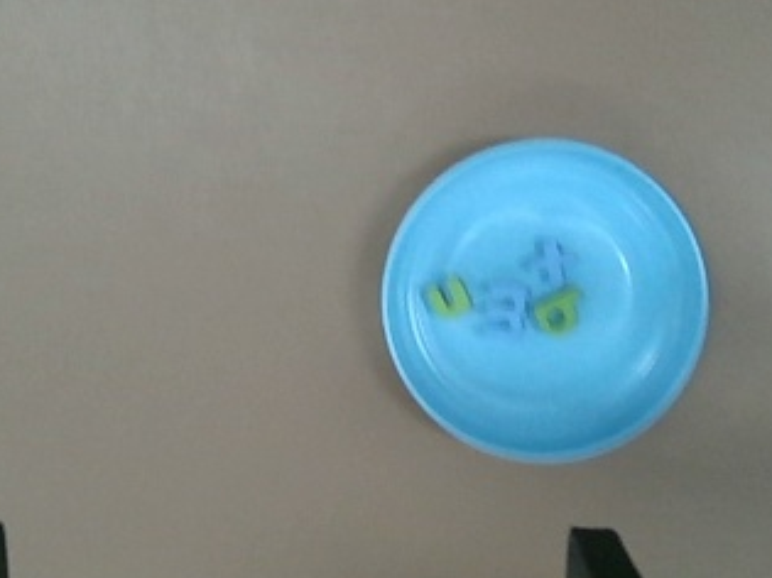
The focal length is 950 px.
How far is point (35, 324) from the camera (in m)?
0.633
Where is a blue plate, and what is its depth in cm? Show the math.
Position in the image: (542, 280)
Edges: (383, 301), (707, 301)
Size in pixels = 707 - 383 = 324 px
True size ≈ 20.0 cm
Distance from the camera = focal length * true size / size in pixels = 950 * 20.0 / 324 = 58.6 cm
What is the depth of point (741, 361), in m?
0.612
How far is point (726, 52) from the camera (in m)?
0.599
